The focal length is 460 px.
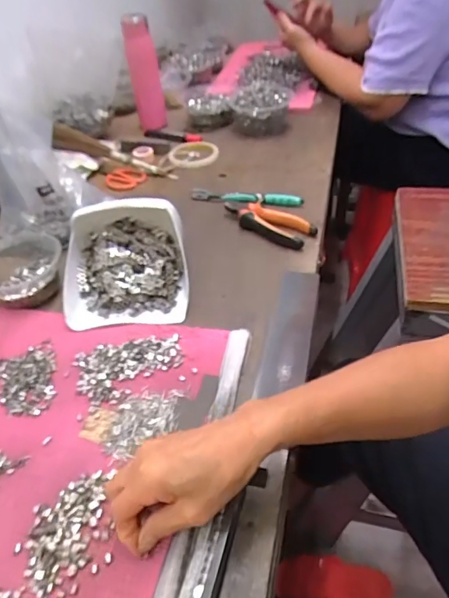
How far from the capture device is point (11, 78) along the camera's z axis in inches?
35.68

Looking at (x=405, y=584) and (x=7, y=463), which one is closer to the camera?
(x=7, y=463)

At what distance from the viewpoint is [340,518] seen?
91.9 centimetres

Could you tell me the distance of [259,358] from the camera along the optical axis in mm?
498

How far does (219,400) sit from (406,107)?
0.924 metres

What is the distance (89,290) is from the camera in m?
0.581

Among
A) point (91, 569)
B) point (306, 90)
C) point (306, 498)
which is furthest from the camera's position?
point (306, 90)

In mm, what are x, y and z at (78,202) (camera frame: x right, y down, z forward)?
(-229, -151, 712)

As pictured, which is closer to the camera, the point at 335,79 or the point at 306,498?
the point at 306,498

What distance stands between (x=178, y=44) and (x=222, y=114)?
2.083 ft

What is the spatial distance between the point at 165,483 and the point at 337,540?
0.809 m

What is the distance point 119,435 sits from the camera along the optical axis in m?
0.429

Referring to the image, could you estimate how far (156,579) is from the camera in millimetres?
337

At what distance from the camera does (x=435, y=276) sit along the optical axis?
24.70 inches

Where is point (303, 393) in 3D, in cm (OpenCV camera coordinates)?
(6.3, 7.6, 36.8)

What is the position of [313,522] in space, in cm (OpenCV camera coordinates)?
(18.0, 44.9, 92.6)

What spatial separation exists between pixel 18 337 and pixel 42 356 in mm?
50

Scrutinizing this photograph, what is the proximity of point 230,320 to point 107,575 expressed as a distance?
301 mm

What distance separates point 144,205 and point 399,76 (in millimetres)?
744

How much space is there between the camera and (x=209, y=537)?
1.121ft

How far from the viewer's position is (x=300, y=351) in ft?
1.621

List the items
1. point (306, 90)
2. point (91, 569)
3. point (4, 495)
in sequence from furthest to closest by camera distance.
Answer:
point (306, 90) > point (4, 495) > point (91, 569)
